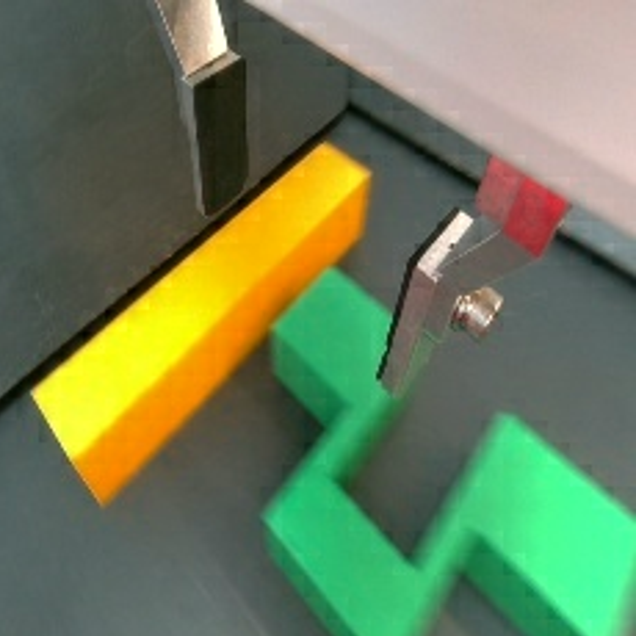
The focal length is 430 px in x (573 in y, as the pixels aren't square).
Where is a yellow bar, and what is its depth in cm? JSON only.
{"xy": [117, 399], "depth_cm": 18.9}
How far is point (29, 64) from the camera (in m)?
0.223
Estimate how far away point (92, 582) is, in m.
0.189
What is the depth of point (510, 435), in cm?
18.4
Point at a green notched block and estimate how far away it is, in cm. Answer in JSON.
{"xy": [532, 532], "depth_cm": 16.4}
